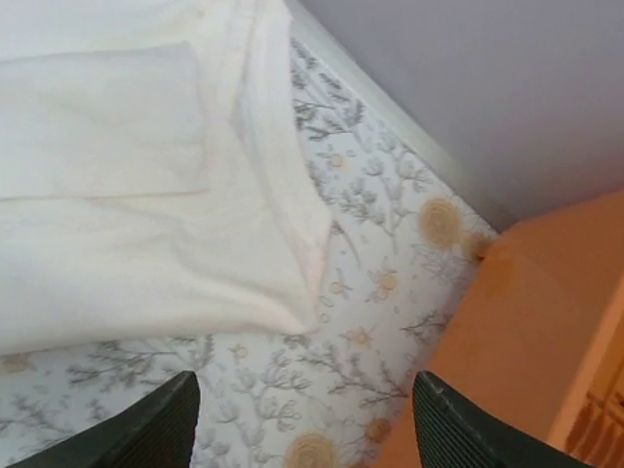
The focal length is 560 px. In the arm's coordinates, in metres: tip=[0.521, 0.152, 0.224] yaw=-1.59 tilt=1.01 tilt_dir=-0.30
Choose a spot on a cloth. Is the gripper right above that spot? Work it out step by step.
Cloth: pixel (81, 171)
Going straight down, the gripper lands at: (168, 365)
Gap right in the picture ≈ -0.054 m
Gap up in the picture ≈ 0.113 m
Picture right, in the arm's axes = (cos(yaw), sin(yaw)) = (cos(-1.59), sin(-1.59)) = (-0.019, -1.000)
Picture up, in the arm's axes = (-sin(yaw), cos(yaw)) = (1.000, -0.019)
Move = gap right × picture right + gap up × picture up = -0.054 × (-0.019, -1.000) + 0.113 × (1.000, -0.019) = (0.114, 0.052) m
New position = tip + move = (0.521, 0.152) + (0.114, 0.052) = (0.635, 0.204) m
Distance to move = √(0.114² + 0.052²) = 0.125 m
Lined up (within 0.02 m)? 0.125 ≥ 0.02, so no
